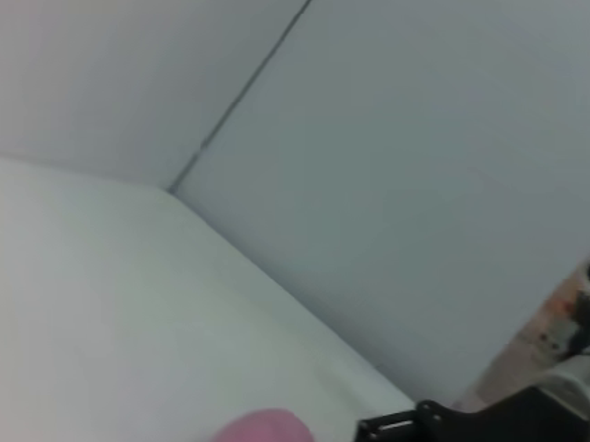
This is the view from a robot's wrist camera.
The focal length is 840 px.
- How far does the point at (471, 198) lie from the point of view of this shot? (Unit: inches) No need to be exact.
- Roughly 32 inches from the viewpoint.
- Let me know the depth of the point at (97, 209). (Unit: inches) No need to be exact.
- Maybe 27 inches.
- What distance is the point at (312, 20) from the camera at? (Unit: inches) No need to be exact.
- The camera is 33 inches from the point at (312, 20).
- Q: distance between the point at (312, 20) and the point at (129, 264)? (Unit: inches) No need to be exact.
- It comes to 14 inches.
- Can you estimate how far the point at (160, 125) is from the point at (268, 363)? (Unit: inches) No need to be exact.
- About 10 inches, straight-line.
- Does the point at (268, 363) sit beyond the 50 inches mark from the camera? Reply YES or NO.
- NO.
